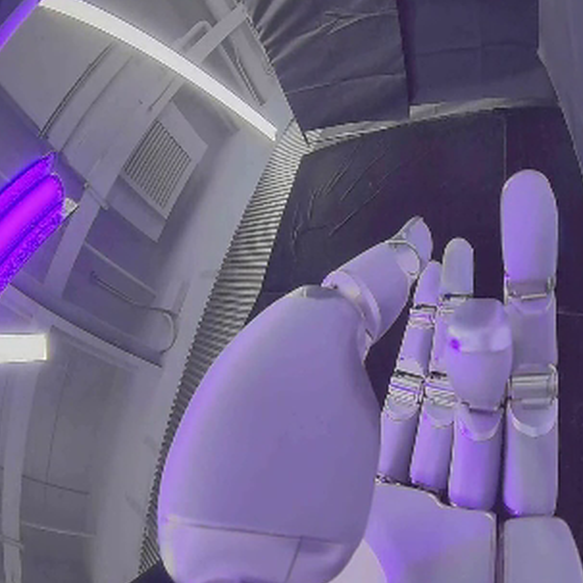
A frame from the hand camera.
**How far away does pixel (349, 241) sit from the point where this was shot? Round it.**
103 cm

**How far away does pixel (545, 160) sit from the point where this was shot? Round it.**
62 cm

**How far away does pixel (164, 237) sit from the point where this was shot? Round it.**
187 cm

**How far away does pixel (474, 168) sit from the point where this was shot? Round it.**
79 cm

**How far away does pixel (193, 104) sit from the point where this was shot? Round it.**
200 cm

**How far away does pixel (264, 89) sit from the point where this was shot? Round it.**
221 cm

